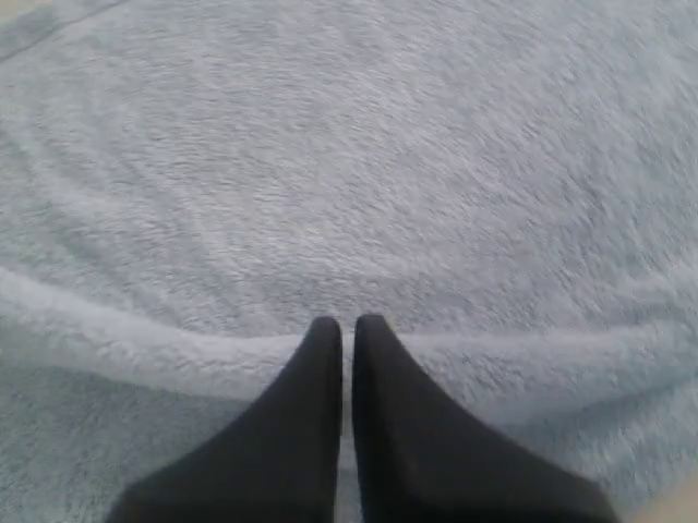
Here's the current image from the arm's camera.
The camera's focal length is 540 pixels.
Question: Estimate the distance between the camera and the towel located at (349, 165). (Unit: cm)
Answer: 24.8

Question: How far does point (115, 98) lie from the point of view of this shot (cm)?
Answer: 25.5

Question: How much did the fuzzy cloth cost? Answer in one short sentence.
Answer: I can't tell its price from the photo.

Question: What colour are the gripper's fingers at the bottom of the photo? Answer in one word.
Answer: Black

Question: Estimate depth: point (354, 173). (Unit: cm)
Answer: 24.7

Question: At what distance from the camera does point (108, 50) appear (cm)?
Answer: 26.4

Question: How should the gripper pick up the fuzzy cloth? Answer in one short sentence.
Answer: Pinch the raised fold between the fingers and lift gently.

